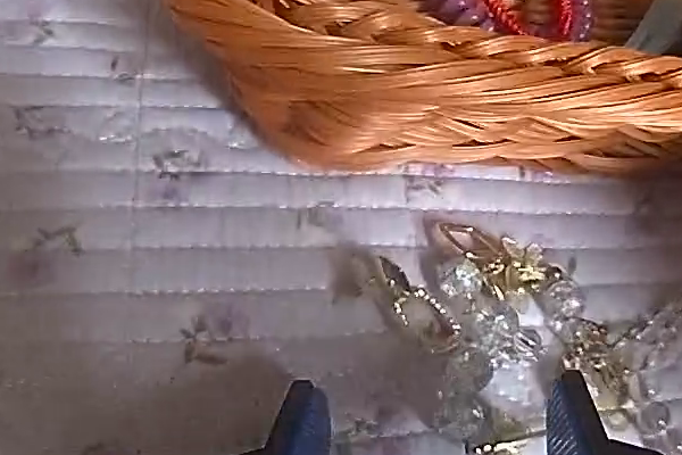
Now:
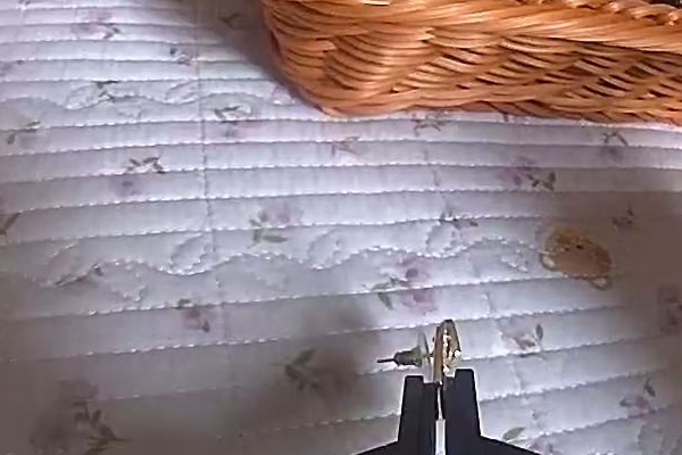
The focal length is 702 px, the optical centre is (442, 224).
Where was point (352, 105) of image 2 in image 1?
[329, 159]
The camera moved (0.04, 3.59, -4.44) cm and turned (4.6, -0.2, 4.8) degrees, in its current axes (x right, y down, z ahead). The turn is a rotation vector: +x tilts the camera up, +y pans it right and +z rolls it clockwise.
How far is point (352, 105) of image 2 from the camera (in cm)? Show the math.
In image 1: (329, 159)
Lens distortion: small
With the camera's turn undone = (329, 159) rotated by (-4.6, 0.2, -4.8) degrees = (329, 225)
Disparity in y = 225 − 105 = 120 px
Pixels from centre = 225 − 224 = 1 px
Depth = (focal length × move down − pixels from centre × move ahead) / disparity = (702 × 3.59 − 1 × (-4.44)) / 120 = (2520.18 − (-4.44)) / 120 = 2524.62 / 120 = 21.0 cm
